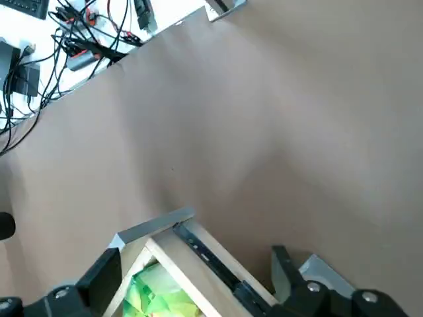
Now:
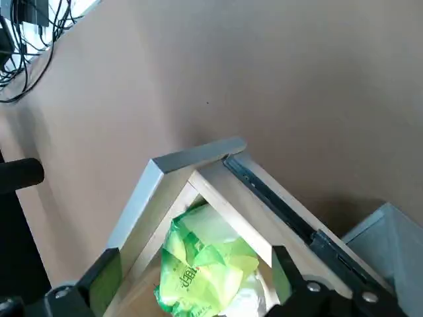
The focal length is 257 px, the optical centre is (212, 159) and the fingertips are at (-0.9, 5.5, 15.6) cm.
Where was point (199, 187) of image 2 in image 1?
[153, 250]
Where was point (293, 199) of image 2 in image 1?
[228, 255]
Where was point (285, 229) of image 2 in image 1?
[217, 282]
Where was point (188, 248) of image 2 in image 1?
[143, 298]
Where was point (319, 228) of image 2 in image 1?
[244, 279]
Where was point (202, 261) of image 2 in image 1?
[153, 308]
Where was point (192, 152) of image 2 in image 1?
[148, 224]
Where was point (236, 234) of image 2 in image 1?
[179, 286]
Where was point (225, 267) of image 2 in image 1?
[170, 313]
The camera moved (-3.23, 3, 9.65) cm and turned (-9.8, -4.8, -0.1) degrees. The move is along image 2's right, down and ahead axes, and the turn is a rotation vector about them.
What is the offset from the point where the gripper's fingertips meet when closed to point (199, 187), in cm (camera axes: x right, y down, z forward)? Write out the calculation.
Match in image 1: (153, 250)
Lens distortion: small
With the camera's turn undone = (153, 250) rotated by (9.8, 4.8, 0.1) degrees = (177, 202)
Disparity in x = 177 − 199 = -22 px
Pixels from centre = 177 − 212 = -35 px
Depth = (focal length × move right − pixels from centre × move ahead) / disparity = (257 × (-3.23) − (-35) × 9.65) / (-22) = (-830.11 − (-337.75)) / (-22) = -492.36 / (-22) = 22.4 cm
Right of the camera = (x − centre x) × depth / focal length = (199 − 212) × 22.4 / 257 = -1.1 cm
Down from the camera = (y − centre y) × depth / focal length = (187 − 159) × 22.4 / 257 = 2.4 cm
From the fingertips = (right, down, depth) − fingertips = (-1.1, 2.4, 22.4) − (-0.9, 5.5, 15.6) = (-0.2, -3.1, 6.8) cm
Would the fingertips close on that exact spot? no
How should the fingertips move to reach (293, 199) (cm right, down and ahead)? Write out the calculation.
Match in image 1: (228, 255)
Lens distortion: small
With the camera's turn undone = (228, 255) rotated by (9.8, 4.8, 0.1) degrees = (248, 208)
Disparity in x = 248 − 293 = -45 px
Pixels from centre = 248 − 212 = 36 px
Depth = (focal length × move right − pixels from centre × move ahead) / disparity = (257 × (-3.23) − 36 × 9.65) / (-45) = (-830.11 − 347.4) / (-45) = -1177.51 / (-45) = 26.2 cm
Right of the camera = (x − centre x) × depth / focal length = (293 − 212) × 26.2 / 257 = 8.3 cm
Down from the camera = (y − centre y) × depth / focal length = (199 − 159) × 26.2 / 257 = 4.1 cm
From the fingertips = (right, down, depth) − fingertips = (8.3, 4.1, 26.2) − (-0.9, 5.5, 15.6) = (9.2, -1.4, 10.6) cm
Would the fingertips close on that exact spot? no
